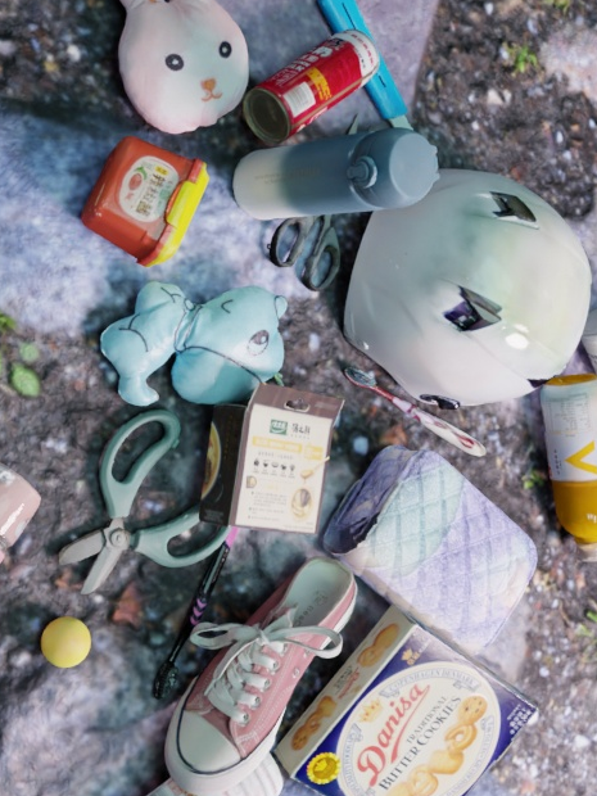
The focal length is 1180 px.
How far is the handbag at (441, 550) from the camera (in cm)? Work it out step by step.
Edge pixels: (352, 484), (514, 608)
Physical span parallel to the image plane ≈ 19.3 cm
Span in pixels = √((514 - 352)² + (608 - 484)²) = 204 px
Depth = focal length · physical span / span in pixels = 1180 · 19.3 / 204 = 111.6 cm
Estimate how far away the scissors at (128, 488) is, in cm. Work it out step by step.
Edge pixels: (90, 593), (221, 527)
Physical span parallel to the image plane ≈ 12.5 cm
Span in pixels = √((221 - 90)² + (593 - 527)²) = 147 px
Depth = focal length · physical span / span in pixels = 1180 · 12.5 / 147 = 100.3 cm
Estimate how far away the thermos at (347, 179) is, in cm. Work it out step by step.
Edge pixels: (232, 185), (438, 163)
Physical span parallel to the image plane ≈ 17.1 cm
Span in pixels = √((438 - 232)² + (185 - 163)²) = 207 px
Depth = focal length · physical span / span in pixels = 1180 · 17.1 / 207 = 97.5 cm
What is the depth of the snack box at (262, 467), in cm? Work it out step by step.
Edge pixels: (278, 385), (253, 528)
Physical span parallel to the image plane ≈ 12.7 cm
Span in pixels = √((278 - 253)² + (528 - 385)²) = 145 px
Depth = focal length · physical span / span in pixels = 1180 · 12.7 / 145 = 103.4 cm
